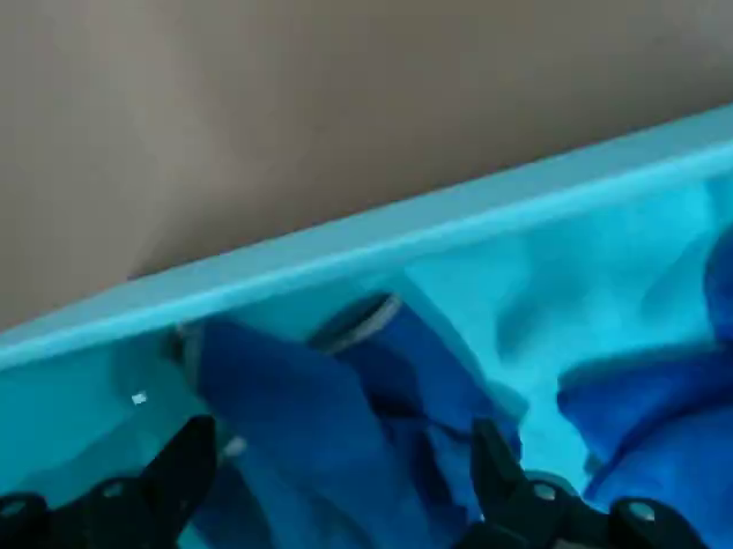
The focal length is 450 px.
The surface at x=98, y=499 lies at roughly 9.4cm from the camera.
The surface at x=527, y=465 lies at roughly 18.3cm from the camera.
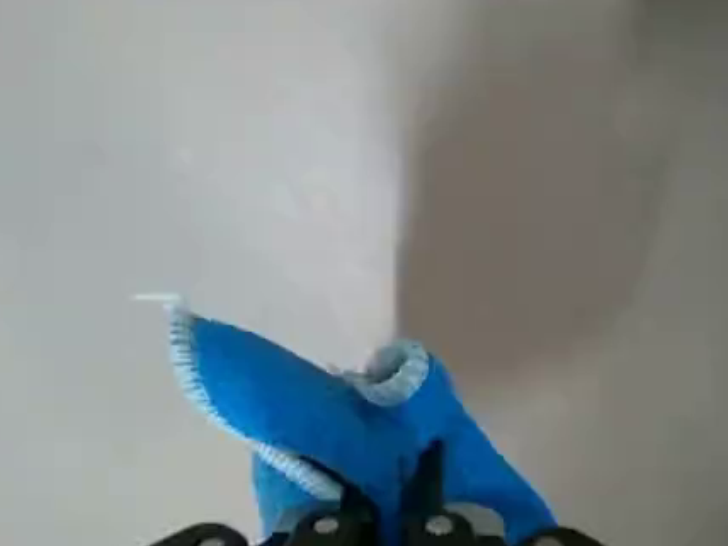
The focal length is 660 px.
The surface at x=170, y=123 lies at roughly 27.0cm from the camera.
The surface at x=676, y=487 lies at roughly 28.9cm from the camera.
